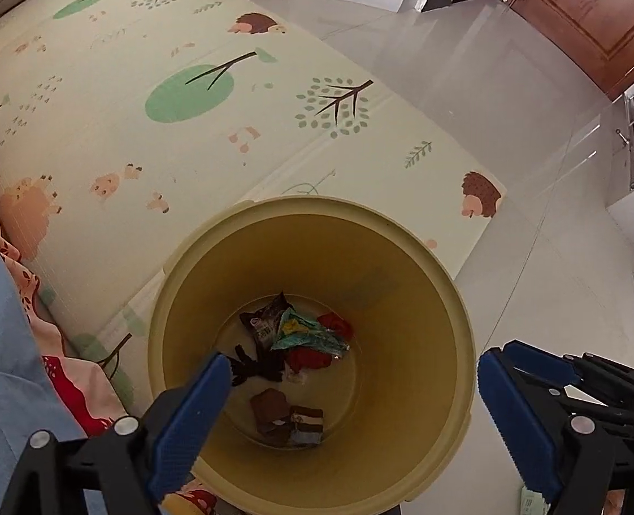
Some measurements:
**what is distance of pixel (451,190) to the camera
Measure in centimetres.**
About 72.4 centimetres.

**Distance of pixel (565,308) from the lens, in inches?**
About 27.8 inches.

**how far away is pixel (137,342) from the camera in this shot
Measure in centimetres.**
About 47.6 centimetres.

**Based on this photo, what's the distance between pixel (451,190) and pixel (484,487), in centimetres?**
About 63.8 centimetres.

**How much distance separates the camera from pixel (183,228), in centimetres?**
About 56.0 centimetres.

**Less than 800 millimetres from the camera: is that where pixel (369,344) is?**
Yes.

